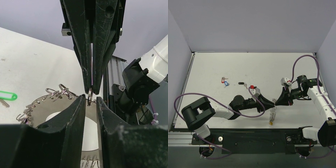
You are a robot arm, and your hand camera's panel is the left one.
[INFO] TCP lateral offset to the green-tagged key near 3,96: 0.208 metres left
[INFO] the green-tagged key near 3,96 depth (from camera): 0.326 metres
